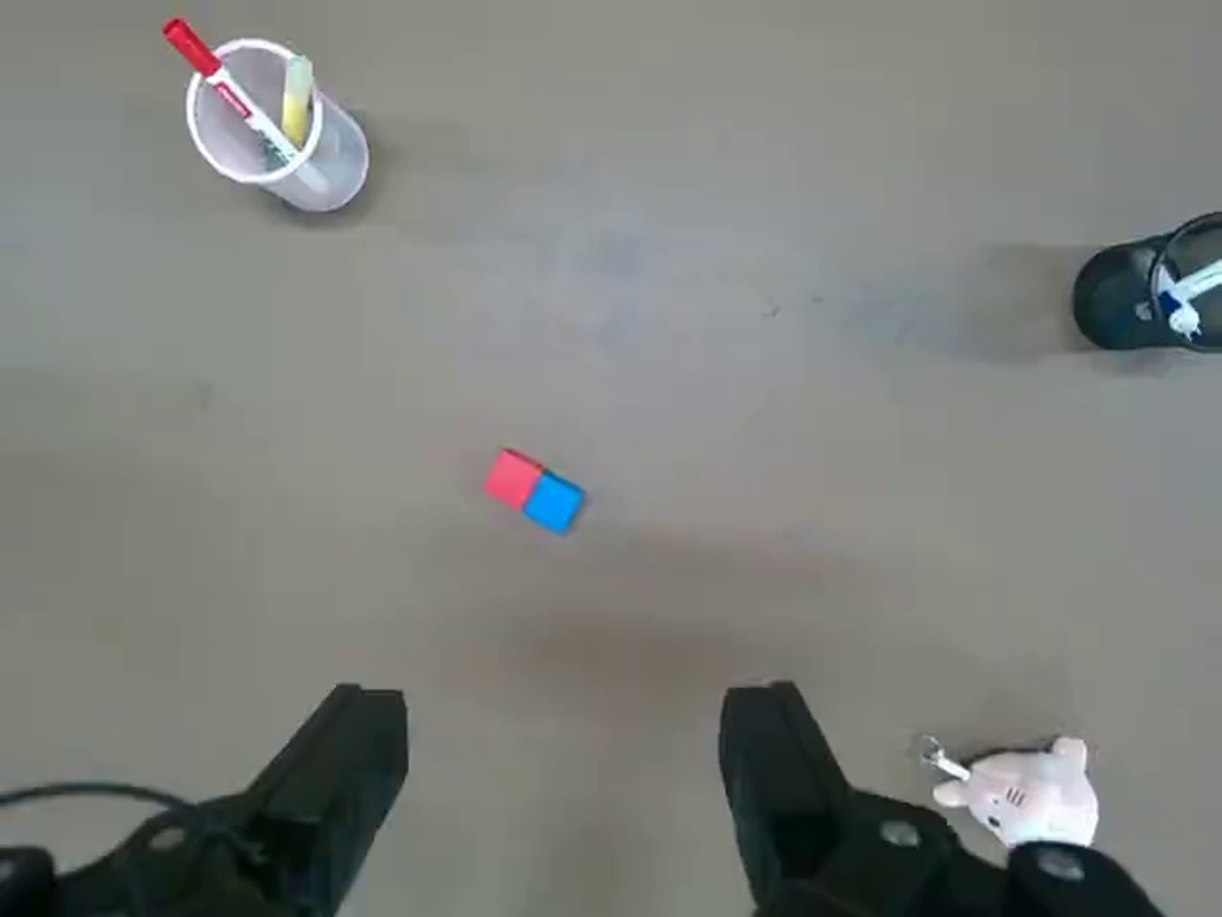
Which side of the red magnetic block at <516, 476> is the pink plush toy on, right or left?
Right.
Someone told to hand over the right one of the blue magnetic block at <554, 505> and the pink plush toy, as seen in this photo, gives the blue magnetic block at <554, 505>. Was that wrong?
Yes.
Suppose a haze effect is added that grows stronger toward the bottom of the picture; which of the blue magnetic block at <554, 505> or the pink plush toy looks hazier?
The pink plush toy.
